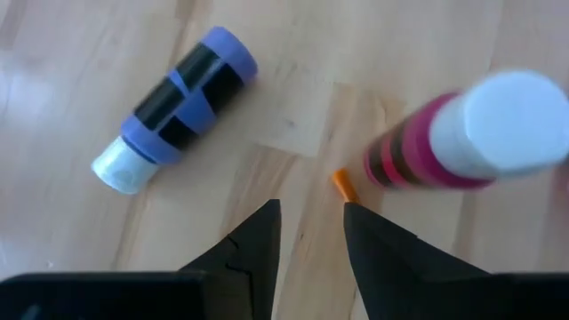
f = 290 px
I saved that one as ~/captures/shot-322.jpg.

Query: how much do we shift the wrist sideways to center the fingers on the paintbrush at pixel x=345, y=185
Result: 0.023 m to the right, roughly.
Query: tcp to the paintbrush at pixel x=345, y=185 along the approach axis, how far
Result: About 0.053 m.
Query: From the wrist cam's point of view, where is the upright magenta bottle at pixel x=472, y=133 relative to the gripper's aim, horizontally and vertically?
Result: 0.035 m to the right and 0.038 m up.
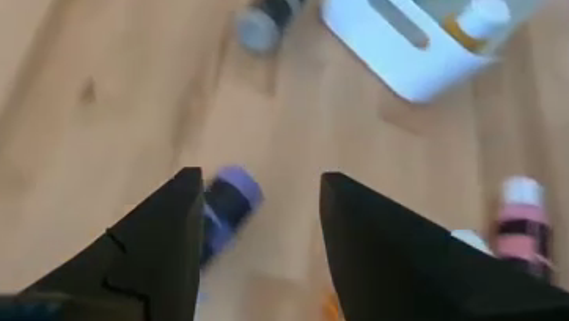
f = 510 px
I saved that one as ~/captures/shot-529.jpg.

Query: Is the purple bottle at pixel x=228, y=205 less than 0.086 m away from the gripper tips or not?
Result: no
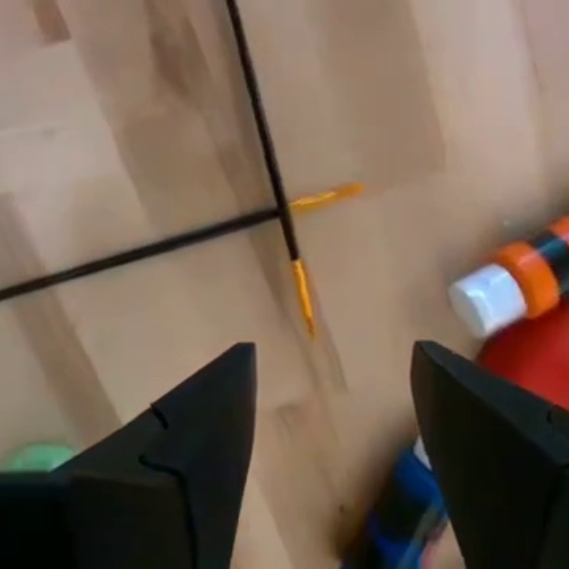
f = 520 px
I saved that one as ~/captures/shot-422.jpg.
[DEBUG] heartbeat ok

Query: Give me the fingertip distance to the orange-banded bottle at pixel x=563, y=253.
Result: About 0.155 m straight-line.
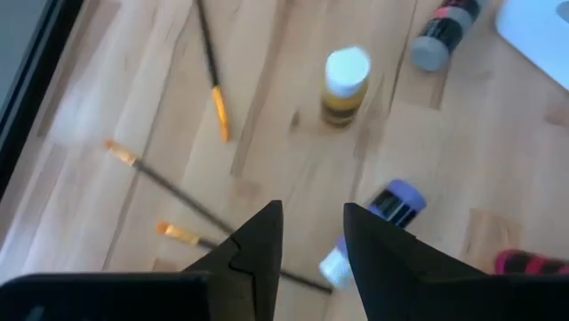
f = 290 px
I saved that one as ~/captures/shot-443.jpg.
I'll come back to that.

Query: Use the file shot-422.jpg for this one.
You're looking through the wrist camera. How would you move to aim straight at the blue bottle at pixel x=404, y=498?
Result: The move is 0.038 m to the right and 0.122 m down.
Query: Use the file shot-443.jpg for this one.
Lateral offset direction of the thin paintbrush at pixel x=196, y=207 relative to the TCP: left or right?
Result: That's left.
